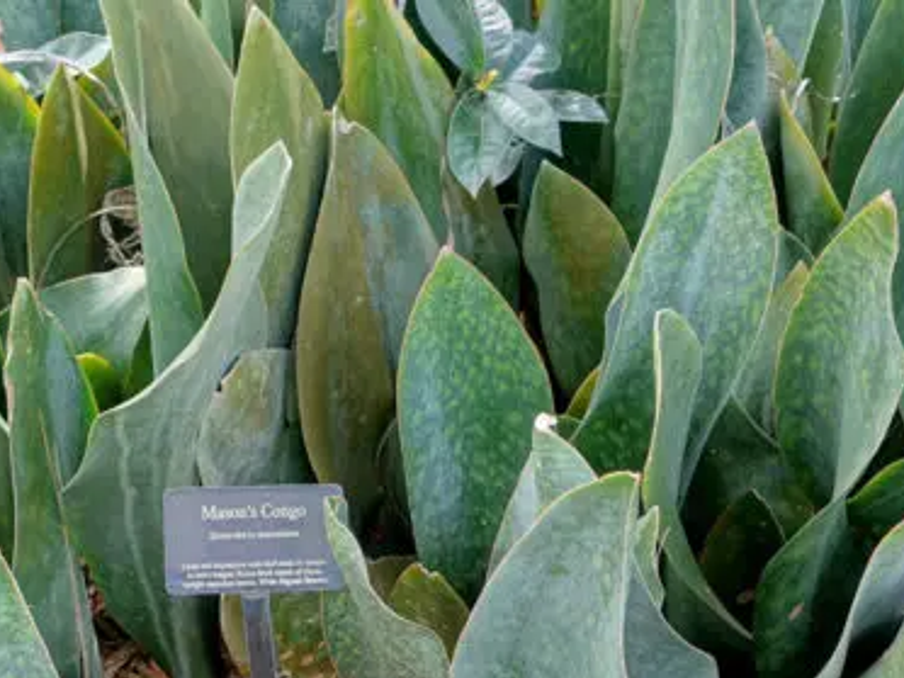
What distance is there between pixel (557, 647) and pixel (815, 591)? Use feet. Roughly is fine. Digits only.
1

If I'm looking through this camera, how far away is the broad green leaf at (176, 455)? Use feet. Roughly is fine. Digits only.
6

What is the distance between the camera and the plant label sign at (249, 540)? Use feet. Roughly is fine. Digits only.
5

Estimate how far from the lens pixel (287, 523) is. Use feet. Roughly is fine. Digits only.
5

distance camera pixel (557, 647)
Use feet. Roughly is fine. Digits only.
5

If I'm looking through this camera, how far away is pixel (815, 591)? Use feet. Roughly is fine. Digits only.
6

